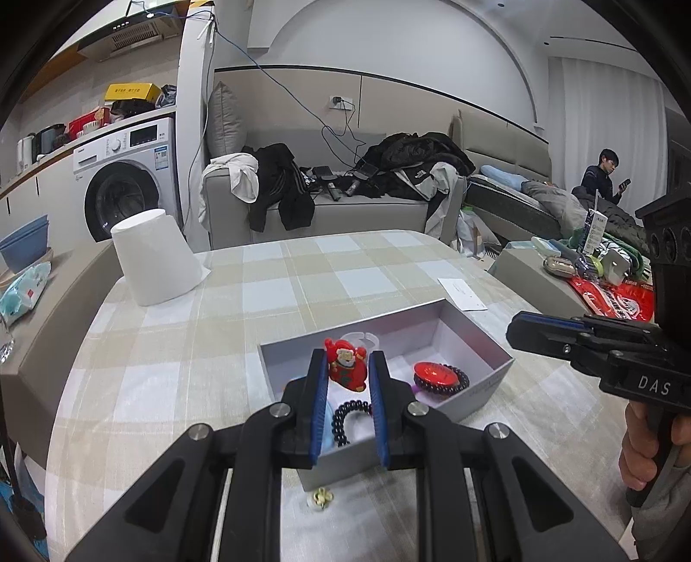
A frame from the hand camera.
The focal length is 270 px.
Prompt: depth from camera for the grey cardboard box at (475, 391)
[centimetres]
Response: It's roughly 17.0 cm from the lens.

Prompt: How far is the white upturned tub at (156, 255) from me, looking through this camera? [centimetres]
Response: That's 29.2 cm.

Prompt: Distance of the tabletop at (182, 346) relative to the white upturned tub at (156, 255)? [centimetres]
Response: My estimate is 13.8 cm.

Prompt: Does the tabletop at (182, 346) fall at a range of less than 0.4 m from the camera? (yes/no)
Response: Yes.

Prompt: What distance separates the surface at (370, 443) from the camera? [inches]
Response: About 5.3 in from the camera.

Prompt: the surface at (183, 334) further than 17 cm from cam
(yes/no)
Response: Yes.

